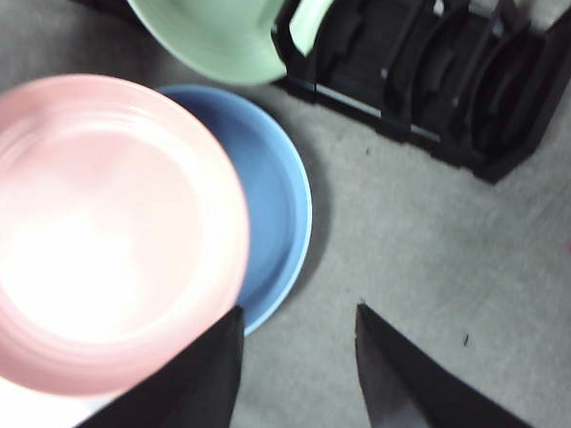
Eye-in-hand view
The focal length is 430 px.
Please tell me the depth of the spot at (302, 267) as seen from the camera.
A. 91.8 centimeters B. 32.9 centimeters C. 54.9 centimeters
B
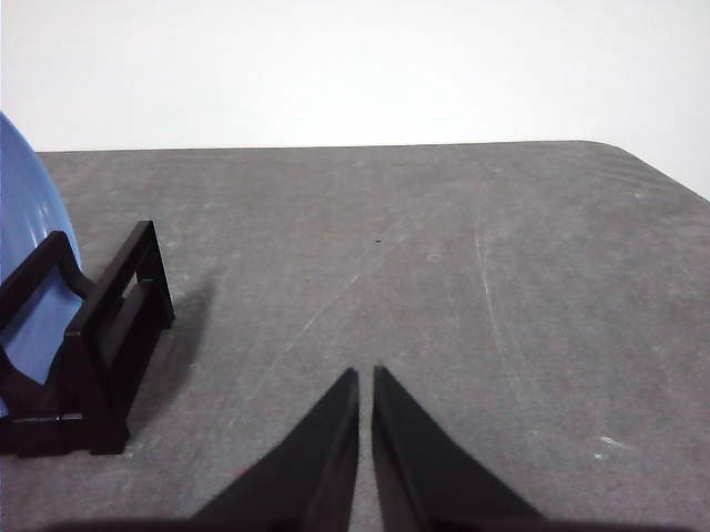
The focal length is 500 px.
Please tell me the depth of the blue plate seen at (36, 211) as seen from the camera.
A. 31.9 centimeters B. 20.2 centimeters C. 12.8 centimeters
A
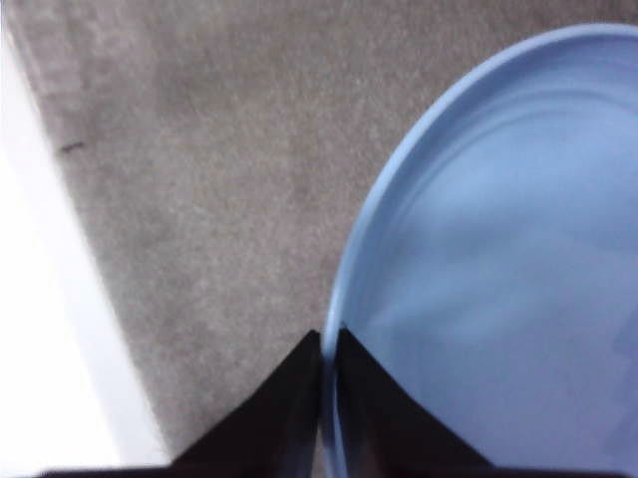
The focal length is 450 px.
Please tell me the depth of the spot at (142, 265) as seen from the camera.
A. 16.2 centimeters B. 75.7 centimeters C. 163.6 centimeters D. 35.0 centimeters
A
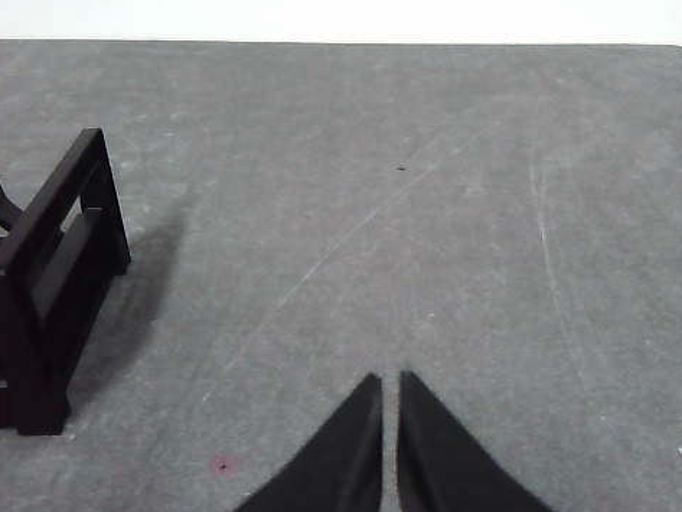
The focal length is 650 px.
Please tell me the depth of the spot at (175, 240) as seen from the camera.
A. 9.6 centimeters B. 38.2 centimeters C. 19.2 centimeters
B
